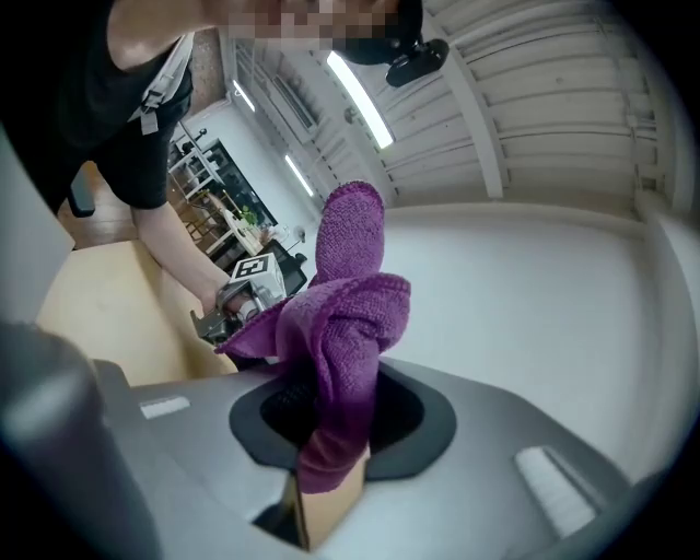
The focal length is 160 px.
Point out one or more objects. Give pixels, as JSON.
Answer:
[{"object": "purple cloth", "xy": [345, 316]}]

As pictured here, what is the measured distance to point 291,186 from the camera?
13.813ft

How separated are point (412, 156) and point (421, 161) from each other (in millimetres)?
140

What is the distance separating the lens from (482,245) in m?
1.078

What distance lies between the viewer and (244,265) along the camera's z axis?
243 mm

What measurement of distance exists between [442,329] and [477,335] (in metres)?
0.198

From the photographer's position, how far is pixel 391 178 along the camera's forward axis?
2.434 m

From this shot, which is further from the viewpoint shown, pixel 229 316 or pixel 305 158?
pixel 305 158

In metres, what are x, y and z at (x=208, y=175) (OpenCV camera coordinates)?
(-3.205, -2.295, 2.779)

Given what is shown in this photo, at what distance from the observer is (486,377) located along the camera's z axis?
21.08 inches

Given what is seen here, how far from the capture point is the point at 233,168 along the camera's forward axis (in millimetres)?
3501

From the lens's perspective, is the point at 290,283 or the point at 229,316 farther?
the point at 290,283

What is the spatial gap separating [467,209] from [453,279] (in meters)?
0.885

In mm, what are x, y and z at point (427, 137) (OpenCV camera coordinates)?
(917, -1609, 1489)

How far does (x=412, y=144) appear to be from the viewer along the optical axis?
5.585ft

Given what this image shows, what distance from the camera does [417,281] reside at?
4.113ft

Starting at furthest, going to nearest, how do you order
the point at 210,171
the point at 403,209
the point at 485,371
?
1. the point at 210,171
2. the point at 403,209
3. the point at 485,371

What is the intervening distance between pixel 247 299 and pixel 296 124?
4.020 meters
